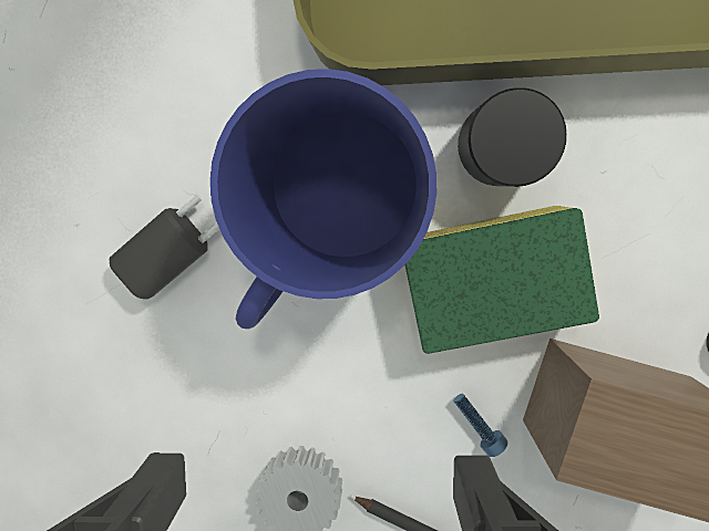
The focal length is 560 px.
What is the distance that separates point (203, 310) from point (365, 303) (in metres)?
0.099

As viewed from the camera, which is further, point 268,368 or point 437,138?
point 268,368

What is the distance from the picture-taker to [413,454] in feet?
1.150

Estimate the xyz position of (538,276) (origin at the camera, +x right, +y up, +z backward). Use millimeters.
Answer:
(95, -5, -290)

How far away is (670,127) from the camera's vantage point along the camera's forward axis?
0.313m

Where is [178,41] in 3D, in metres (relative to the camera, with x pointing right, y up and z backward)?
(-0.100, 0.128, -0.323)

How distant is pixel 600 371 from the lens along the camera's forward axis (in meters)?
0.286

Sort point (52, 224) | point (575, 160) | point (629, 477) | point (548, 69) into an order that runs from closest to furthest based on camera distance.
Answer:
point (629, 477) → point (548, 69) → point (575, 160) → point (52, 224)

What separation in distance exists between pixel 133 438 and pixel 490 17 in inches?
13.04

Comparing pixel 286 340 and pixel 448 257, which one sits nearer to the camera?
pixel 448 257

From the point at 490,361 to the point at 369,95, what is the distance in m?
0.182

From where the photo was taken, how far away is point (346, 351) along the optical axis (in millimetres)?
344

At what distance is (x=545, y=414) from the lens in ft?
1.015

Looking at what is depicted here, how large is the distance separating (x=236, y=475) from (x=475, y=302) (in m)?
0.191

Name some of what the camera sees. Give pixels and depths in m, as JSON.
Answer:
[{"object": "gear", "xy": [304, 478], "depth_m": 0.336}, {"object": "bolt", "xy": [482, 428], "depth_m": 0.334}, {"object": "sponge", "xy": [502, 279], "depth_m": 0.292}, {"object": "block", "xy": [623, 428], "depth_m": 0.268}, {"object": "plug", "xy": [161, 251], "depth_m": 0.316}, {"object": "mug", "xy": [321, 187], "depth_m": 0.326}]

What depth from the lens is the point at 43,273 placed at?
1.143ft

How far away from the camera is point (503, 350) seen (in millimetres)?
337

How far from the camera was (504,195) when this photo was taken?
12.76 inches
